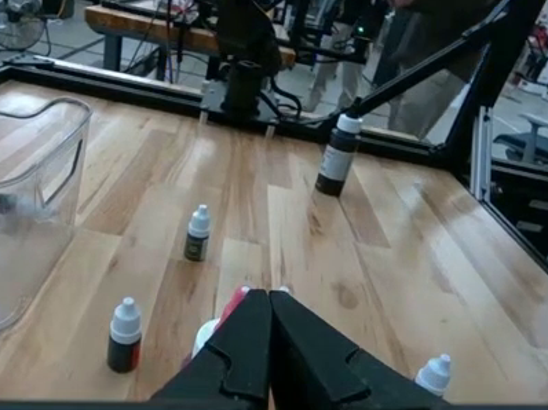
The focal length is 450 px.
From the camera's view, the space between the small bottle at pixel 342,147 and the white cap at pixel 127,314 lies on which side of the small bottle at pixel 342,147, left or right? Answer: left
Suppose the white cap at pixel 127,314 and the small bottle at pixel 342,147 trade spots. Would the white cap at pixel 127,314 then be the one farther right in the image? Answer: yes
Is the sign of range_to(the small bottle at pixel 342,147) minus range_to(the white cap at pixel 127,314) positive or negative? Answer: positive
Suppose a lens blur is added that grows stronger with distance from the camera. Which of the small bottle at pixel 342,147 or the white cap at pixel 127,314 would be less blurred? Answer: the white cap
